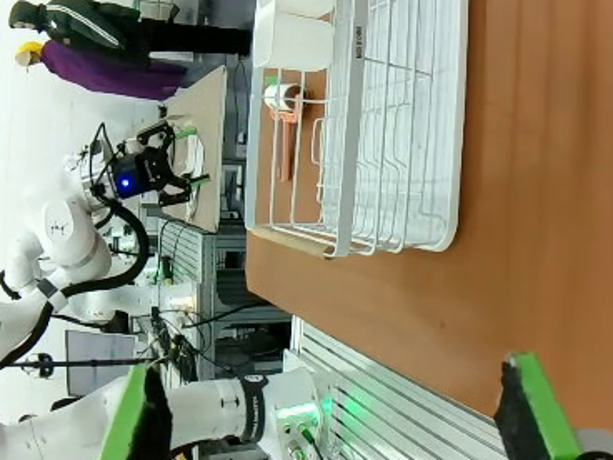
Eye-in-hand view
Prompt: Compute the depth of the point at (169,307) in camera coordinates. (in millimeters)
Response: Roughly 2369mm from the viewpoint.

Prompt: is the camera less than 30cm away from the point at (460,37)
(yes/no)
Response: No.

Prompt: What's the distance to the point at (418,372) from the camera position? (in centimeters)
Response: Looks like 69.0cm.

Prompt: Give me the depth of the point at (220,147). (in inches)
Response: 84.9in or so.

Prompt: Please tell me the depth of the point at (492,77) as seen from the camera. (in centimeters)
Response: 58.0cm from the camera.

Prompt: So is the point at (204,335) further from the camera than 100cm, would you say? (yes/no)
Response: Yes.

